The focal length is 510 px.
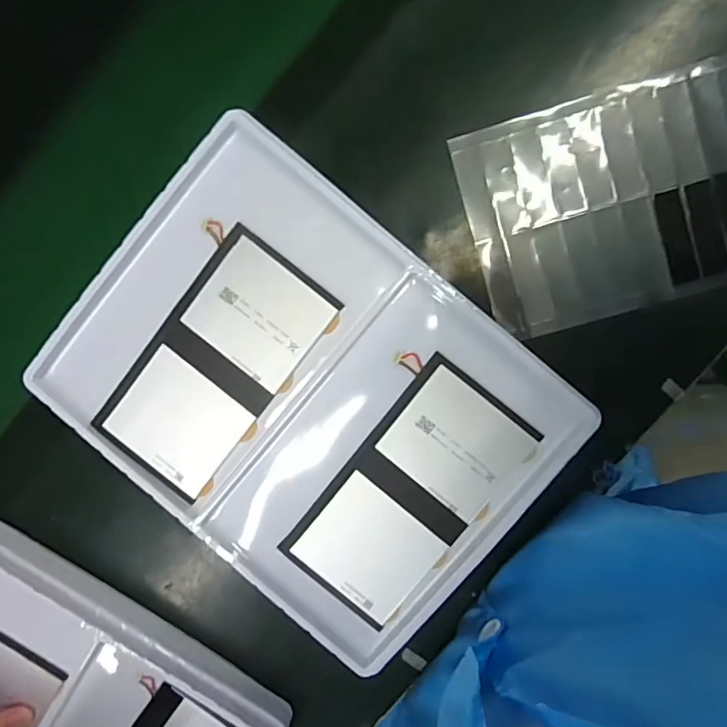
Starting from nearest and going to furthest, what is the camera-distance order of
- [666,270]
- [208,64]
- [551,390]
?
1. [551,390]
2. [666,270]
3. [208,64]

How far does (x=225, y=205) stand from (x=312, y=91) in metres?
0.13

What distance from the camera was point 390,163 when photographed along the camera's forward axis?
405mm

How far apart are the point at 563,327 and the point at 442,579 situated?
209mm

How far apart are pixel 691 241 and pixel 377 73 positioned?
268 millimetres

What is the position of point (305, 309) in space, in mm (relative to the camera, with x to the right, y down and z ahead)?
(-39, -35, 347)

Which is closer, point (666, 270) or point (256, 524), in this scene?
point (256, 524)

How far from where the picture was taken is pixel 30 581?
37.2 centimetres

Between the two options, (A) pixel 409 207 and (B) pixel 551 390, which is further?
(A) pixel 409 207

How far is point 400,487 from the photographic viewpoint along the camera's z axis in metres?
0.34

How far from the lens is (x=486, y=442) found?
1.110 feet

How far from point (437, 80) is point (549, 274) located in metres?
0.17

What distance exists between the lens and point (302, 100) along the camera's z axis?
1.346 feet

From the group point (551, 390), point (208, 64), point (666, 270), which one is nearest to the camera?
point (551, 390)

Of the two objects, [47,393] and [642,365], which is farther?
[642,365]

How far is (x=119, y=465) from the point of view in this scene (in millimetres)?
343

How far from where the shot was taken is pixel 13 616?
42.2cm

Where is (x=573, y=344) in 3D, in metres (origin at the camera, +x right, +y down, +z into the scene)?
(0.160, -0.012, 0.394)

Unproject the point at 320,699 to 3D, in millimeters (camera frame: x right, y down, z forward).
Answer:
(-36, 287, 407)

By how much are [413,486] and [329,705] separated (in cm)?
22.4

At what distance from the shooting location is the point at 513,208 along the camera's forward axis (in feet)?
1.29

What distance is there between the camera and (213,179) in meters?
0.35

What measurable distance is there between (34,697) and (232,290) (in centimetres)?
35.4
